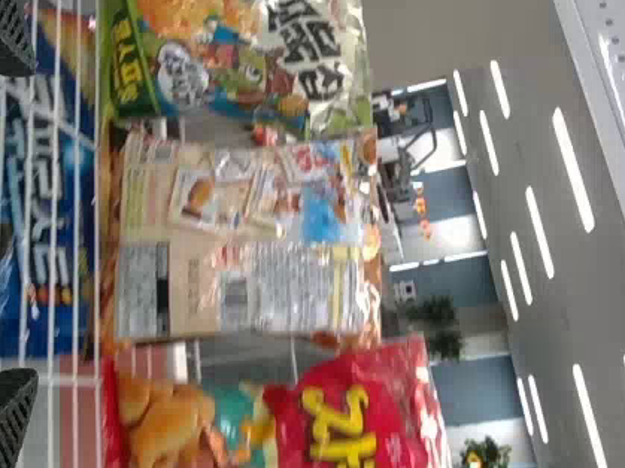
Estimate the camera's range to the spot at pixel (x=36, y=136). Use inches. 16.5 inches
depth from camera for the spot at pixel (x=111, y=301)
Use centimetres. 37.0 centimetres
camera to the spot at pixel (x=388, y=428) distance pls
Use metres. 0.371 metres
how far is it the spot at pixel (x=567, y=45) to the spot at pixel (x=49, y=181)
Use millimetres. 400 millimetres
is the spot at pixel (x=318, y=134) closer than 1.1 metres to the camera yes
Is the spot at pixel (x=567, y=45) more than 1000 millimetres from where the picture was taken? no
